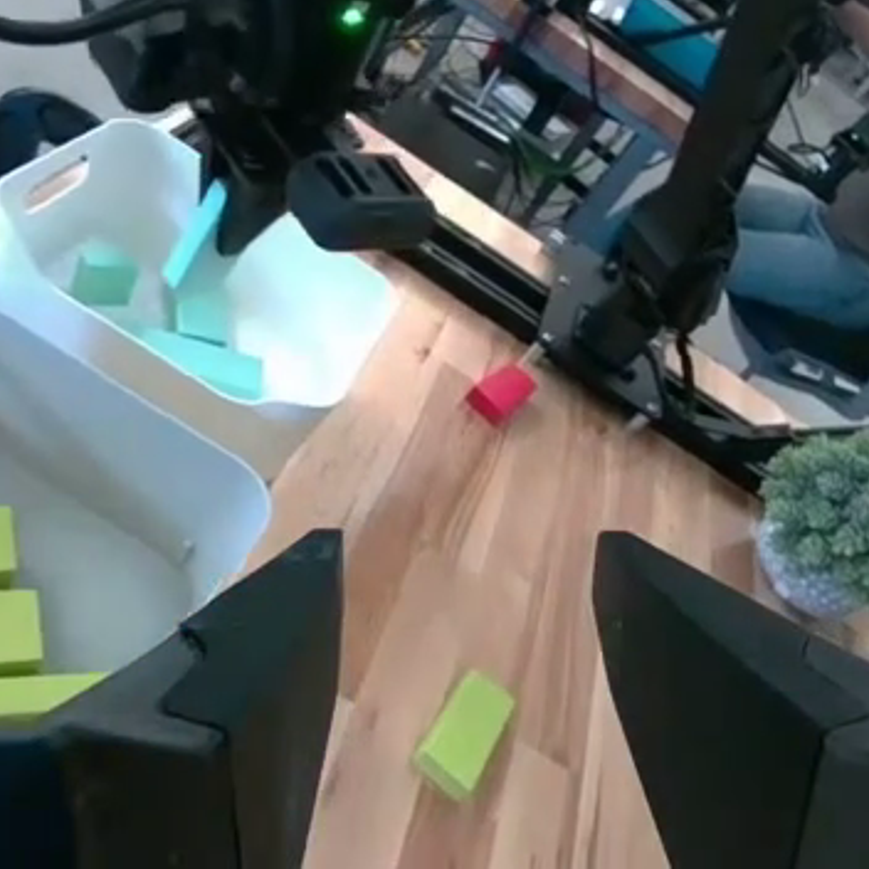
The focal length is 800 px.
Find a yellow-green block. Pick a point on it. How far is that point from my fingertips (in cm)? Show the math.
Where the fingertips would meet: pixel (484, 571), depth ≈ 11.0 cm
Yellow-green block: pixel (472, 719), depth ≈ 40.4 cm
Forward = object depth - fingertip depth = 40.4 - 11.0 = 29.4 cm
Right of the fingertips ≈ 2.2 cm
Down from the fingertips ≈ 12.6 cm
Distance = sqrt(forward^2 + right^2 + down^2) = sqrt(29.4^2 + 2.2^2 + 12.6^2) = 32.1 cm
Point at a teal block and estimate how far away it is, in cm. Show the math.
Pixel: (104, 267)
Edge pixels: (78, 269), (135, 283)
Span in the image = sqrt((135 - 78)^2 + (283 - 269)^2) = 59 px
Physical span ≈ 3.2 cm
Distance from the camera = focal length * physical span / span in the image = 800 * 3.2 / 59 = 43.4 cm
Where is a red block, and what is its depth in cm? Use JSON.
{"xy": [507, 388], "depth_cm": 60.4}
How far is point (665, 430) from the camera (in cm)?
70.3
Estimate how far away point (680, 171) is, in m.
0.556
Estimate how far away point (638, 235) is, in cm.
60.7
